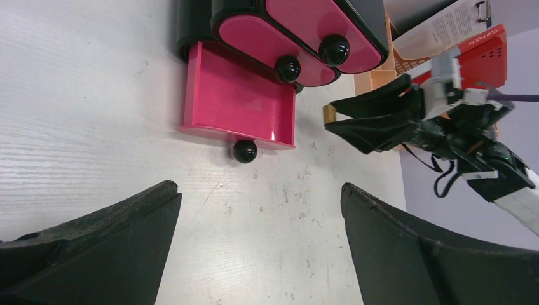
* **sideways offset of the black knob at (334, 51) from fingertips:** right: 6.7 cm
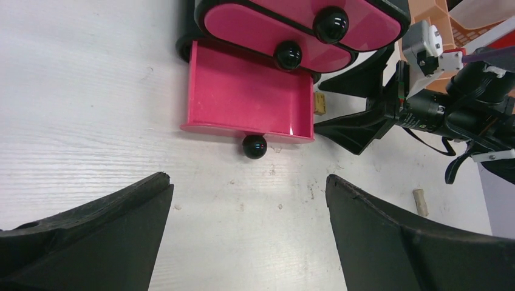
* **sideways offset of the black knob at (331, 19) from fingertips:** right: 6.6 cm
